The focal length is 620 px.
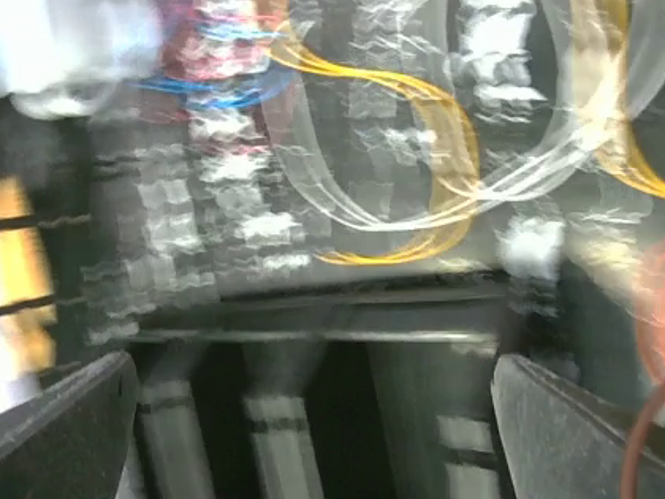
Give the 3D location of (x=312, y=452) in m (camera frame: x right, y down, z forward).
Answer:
(-0.010, 0.106, 0.318)

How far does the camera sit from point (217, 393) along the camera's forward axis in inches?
16.87

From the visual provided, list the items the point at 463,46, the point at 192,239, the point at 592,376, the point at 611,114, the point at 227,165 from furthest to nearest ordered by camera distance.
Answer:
1. the point at 192,239
2. the point at 227,165
3. the point at 463,46
4. the point at 592,376
5. the point at 611,114

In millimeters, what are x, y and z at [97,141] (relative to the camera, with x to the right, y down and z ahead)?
(-177, -81, 468)

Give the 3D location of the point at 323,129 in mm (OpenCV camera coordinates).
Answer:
(-5, -70, 369)

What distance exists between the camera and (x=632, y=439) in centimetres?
8.7

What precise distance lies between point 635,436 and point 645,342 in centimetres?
18.2

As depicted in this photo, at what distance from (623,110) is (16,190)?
2.130 feet

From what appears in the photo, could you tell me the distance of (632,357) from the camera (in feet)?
0.836

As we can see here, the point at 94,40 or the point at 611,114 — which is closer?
the point at 611,114

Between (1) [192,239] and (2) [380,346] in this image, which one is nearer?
(2) [380,346]

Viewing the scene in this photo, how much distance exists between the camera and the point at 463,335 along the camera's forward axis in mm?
259

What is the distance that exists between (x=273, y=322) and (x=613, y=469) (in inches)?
11.50

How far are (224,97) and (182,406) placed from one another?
214 millimetres

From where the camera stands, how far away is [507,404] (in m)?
0.135

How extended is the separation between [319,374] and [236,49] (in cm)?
22.5

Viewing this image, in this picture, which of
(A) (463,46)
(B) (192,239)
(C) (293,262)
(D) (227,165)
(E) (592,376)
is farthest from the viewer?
(B) (192,239)

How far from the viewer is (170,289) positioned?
0.548 metres

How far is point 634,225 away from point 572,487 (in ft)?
0.573

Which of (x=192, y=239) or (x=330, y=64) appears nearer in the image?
(x=330, y=64)

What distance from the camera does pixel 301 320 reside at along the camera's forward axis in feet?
1.138

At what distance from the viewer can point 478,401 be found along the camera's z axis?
0.250m

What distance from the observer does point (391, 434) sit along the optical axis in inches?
13.64
